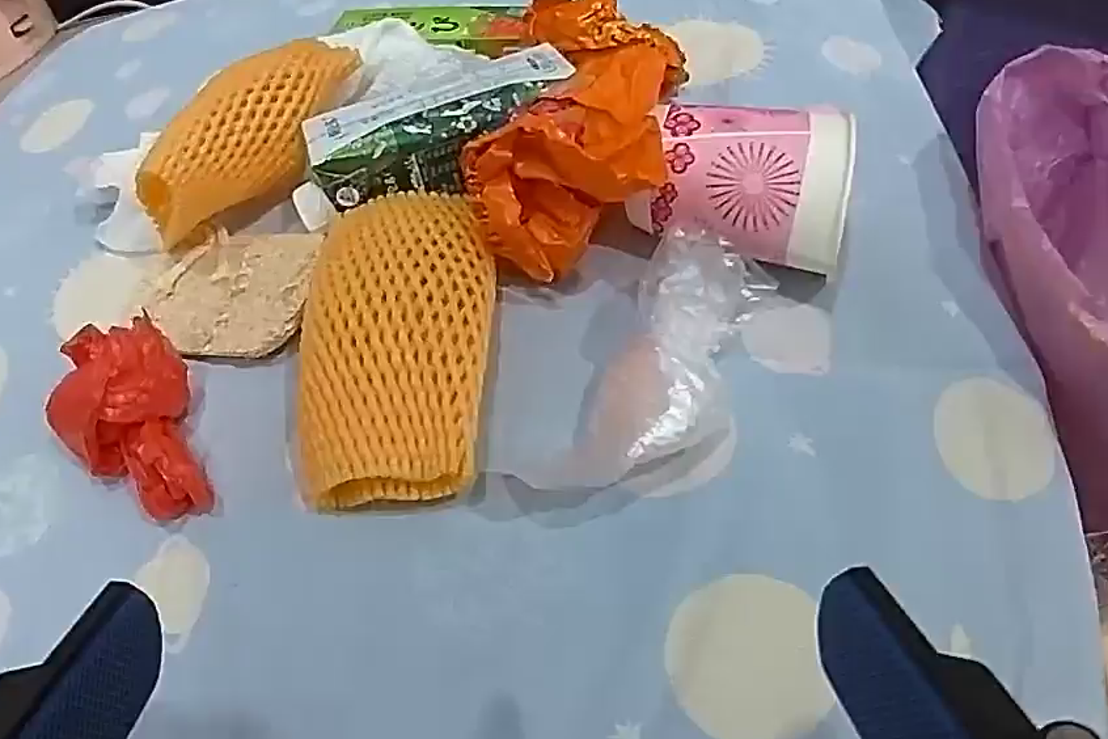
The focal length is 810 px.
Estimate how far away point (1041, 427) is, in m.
0.23
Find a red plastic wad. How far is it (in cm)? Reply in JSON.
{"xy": [129, 418], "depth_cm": 27.6}
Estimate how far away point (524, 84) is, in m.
0.33
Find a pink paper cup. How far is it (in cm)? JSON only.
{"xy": [757, 182], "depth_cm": 27.1}
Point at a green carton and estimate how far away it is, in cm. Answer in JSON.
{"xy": [417, 143], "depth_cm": 32.4}
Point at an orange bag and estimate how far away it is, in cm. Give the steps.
Pixel: (567, 163)
Endpoints: (519, 111), (667, 173)
Size in pixels = sqrt((667 - 519)^2 + (173 - 111)^2) = 160 px
Actual size ≈ 5.6 cm
Depth = focal length * actual size / size in pixels = 810 * 5.6 / 160 = 28.4 cm
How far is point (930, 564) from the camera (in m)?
0.21
